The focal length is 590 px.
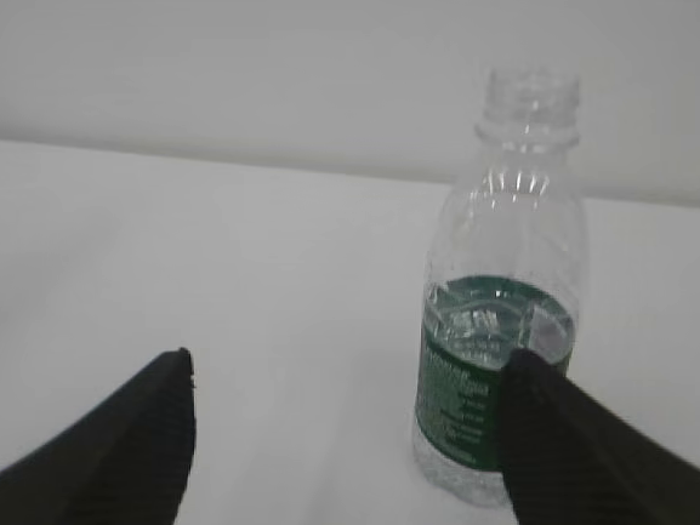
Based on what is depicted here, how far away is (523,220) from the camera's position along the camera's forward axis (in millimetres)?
204

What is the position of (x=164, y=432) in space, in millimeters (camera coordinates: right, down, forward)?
(-32, 30, 105)

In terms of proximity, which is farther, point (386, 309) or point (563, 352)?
point (386, 309)

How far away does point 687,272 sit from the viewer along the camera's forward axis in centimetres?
40.5

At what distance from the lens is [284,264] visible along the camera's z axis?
1.388 ft

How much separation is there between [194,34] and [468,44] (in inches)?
9.21

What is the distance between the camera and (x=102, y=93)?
0.569 meters

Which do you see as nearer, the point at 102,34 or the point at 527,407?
the point at 527,407

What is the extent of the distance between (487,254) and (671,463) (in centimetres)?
13.1

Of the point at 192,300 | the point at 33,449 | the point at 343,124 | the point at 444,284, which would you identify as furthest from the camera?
the point at 343,124

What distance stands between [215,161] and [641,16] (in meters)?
0.384

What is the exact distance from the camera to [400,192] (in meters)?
0.509

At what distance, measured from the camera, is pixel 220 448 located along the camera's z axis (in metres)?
0.296

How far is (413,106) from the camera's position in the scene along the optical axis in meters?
0.503

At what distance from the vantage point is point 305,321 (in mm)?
372

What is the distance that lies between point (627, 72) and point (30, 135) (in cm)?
56.4

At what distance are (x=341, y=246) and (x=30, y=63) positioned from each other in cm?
36.9

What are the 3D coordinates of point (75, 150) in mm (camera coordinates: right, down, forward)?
(-274, -112, 596)

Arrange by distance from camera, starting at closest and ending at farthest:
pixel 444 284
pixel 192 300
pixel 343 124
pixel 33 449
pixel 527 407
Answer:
pixel 527 407, pixel 444 284, pixel 33 449, pixel 192 300, pixel 343 124

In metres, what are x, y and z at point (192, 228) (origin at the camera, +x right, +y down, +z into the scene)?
(-0.124, -0.027, 0.468)

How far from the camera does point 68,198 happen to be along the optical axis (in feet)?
1.686

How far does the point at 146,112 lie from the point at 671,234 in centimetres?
46.7

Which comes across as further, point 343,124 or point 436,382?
point 343,124
